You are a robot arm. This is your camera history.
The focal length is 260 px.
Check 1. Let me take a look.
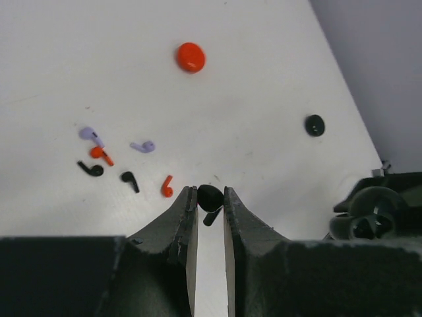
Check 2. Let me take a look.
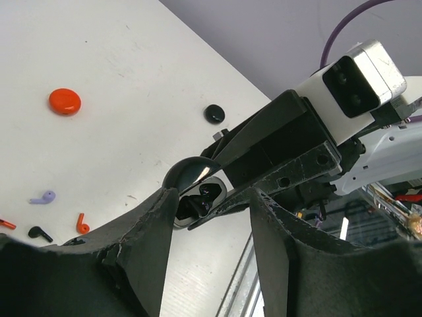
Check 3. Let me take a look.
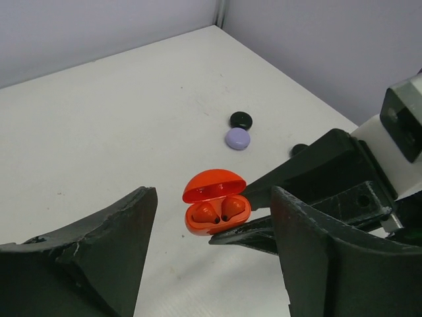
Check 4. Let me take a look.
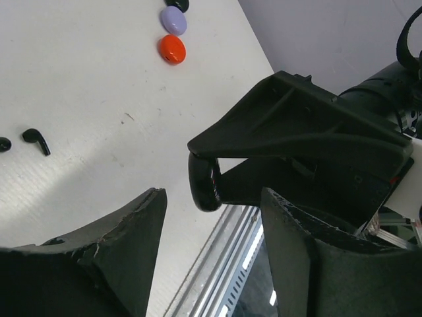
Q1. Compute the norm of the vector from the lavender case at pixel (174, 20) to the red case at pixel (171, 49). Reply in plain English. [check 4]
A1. They're about 2.4 inches apart.

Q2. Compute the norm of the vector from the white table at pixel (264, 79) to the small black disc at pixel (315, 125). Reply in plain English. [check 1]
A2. About 5.9 inches apart.

